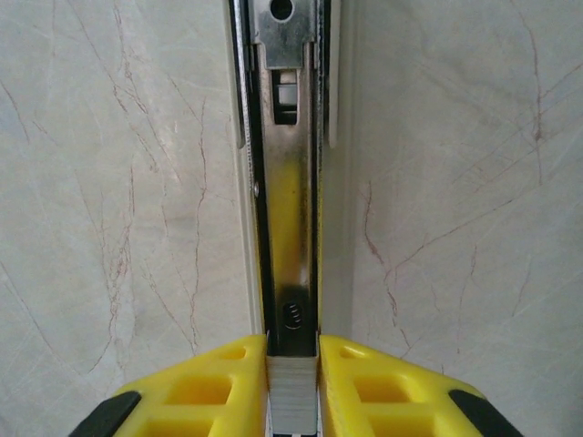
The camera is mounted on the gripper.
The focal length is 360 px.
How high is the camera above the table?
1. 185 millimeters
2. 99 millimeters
2
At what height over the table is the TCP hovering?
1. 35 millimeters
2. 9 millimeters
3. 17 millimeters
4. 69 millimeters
1
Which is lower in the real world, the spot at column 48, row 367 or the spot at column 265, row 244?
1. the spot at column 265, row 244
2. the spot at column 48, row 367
2
